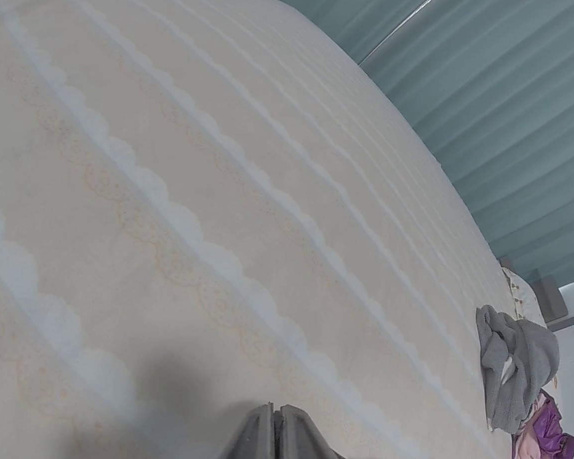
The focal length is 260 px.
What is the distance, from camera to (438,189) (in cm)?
65.4

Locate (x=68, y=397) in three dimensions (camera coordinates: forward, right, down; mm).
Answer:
(61, -79, 56)

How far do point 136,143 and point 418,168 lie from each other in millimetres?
614

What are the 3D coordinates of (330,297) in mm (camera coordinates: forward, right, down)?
(170, 30, 45)

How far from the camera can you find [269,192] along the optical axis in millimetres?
187

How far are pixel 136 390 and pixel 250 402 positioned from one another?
5.1 centimetres

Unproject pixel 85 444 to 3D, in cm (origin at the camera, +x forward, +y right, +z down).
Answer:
(5.5, -7.2, 7.2)

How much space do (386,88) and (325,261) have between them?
1.363 metres

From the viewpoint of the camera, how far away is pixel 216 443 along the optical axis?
0.269 feet

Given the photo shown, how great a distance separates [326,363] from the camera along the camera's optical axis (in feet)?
0.456

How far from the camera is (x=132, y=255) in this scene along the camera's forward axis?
106mm

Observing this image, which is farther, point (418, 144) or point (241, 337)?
point (418, 144)

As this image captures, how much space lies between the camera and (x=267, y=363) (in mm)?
117

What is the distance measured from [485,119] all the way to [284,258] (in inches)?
56.27

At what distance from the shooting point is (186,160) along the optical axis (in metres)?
0.155

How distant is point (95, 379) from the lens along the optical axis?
7.1cm

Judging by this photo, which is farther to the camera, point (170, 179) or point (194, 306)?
point (170, 179)

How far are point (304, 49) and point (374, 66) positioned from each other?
2.922ft

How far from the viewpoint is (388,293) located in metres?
0.220

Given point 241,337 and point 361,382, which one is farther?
point 361,382

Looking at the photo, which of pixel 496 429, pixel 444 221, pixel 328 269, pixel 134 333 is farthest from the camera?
pixel 444 221

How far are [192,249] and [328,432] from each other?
0.125 m

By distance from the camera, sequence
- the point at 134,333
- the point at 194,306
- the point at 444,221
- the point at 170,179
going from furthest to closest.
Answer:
1. the point at 444,221
2. the point at 170,179
3. the point at 194,306
4. the point at 134,333
